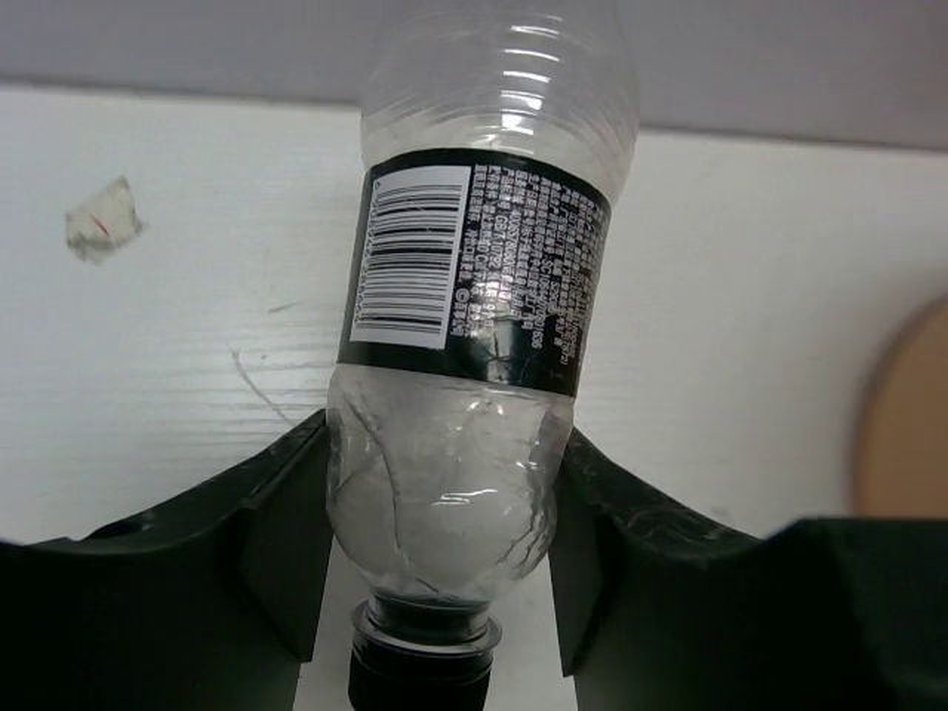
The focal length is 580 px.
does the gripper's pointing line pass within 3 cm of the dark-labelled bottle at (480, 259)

no

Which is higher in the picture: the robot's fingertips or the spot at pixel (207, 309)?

the spot at pixel (207, 309)

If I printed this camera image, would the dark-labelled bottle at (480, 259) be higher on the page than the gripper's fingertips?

yes

